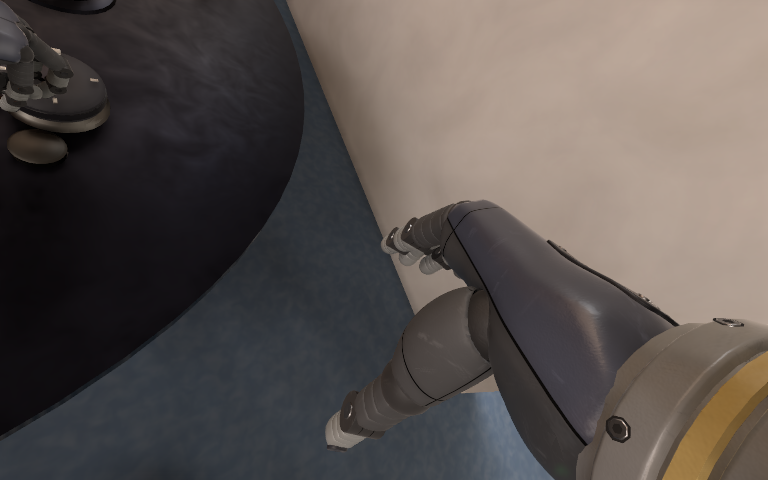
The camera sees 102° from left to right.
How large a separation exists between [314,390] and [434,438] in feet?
2.030

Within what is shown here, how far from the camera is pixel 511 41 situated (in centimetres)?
106.2

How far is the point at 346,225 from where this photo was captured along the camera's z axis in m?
1.614

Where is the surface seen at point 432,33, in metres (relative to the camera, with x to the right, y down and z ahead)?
(0.200, -0.852, 1.289)

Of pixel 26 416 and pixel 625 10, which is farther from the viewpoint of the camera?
pixel 625 10

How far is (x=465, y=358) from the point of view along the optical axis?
94 millimetres

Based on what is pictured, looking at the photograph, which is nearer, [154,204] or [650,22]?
[154,204]

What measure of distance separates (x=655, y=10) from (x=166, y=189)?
1.172 m

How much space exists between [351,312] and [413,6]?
4.471ft

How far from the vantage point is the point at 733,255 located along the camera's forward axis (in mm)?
755

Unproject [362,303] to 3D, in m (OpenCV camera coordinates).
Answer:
(-0.102, 0.300, 1.479)

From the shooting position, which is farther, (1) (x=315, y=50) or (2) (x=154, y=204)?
(1) (x=315, y=50)

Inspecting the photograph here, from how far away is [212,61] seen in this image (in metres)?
0.583

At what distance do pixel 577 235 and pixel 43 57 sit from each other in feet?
3.921

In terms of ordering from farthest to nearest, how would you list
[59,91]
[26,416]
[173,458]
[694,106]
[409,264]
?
[173,458], [694,106], [59,91], [26,416], [409,264]

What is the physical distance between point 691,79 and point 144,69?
1170mm

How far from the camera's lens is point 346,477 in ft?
3.746

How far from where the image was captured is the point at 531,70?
3.375 ft

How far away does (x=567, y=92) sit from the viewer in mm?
962

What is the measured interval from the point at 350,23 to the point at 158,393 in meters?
1.833

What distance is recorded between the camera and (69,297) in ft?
1.133

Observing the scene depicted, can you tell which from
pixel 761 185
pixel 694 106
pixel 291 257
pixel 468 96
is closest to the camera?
pixel 761 185

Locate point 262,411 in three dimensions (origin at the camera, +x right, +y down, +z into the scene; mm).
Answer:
(-420, 592, 1079)
